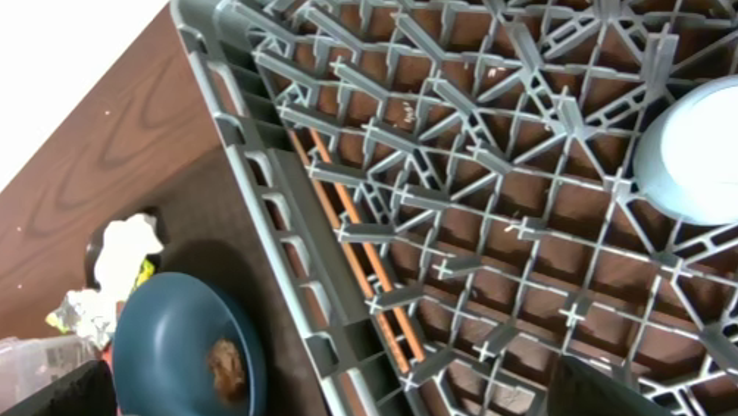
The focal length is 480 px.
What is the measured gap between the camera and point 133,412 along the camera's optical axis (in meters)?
0.491

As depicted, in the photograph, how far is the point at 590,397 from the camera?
7.9 centimetres

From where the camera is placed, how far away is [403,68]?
403 millimetres

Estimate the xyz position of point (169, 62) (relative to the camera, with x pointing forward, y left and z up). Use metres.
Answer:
(0.548, 0.234, 0.170)

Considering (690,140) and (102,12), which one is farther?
(102,12)

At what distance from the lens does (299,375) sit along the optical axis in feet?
1.443

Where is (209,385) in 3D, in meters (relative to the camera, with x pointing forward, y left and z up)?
(0.490, 0.170, -0.189)

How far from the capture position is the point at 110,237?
54.7 cm

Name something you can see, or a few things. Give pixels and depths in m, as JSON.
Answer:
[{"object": "small blue cup", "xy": [722, 147], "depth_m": 0.222}]

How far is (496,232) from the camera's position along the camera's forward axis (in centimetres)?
36.3

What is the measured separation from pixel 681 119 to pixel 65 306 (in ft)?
1.996

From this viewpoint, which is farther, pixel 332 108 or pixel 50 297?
pixel 50 297

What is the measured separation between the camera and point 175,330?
1.681 feet

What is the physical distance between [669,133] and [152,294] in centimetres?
46.4

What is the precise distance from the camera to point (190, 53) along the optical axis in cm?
39.3

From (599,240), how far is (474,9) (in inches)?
7.54

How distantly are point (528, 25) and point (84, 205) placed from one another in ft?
1.881

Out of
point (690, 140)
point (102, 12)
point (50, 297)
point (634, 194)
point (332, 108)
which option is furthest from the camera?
point (50, 297)
